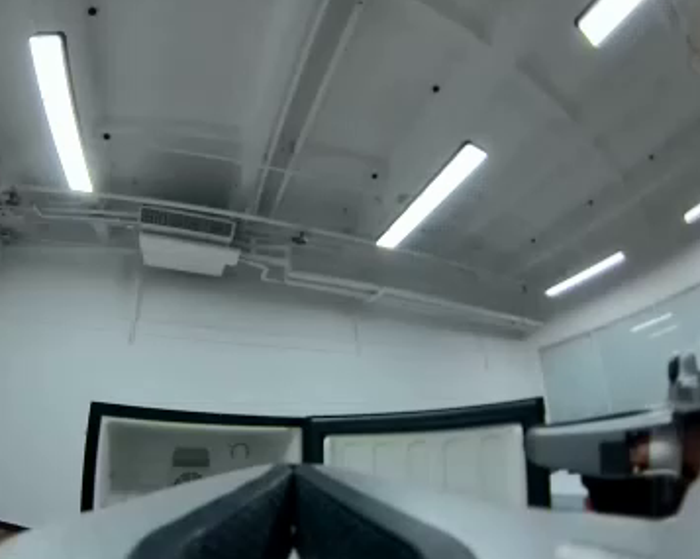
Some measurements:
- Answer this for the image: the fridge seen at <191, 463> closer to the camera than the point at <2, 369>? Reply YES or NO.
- YES
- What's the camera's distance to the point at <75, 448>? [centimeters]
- 164.6 centimeters
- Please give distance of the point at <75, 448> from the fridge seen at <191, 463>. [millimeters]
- 2554 millimeters
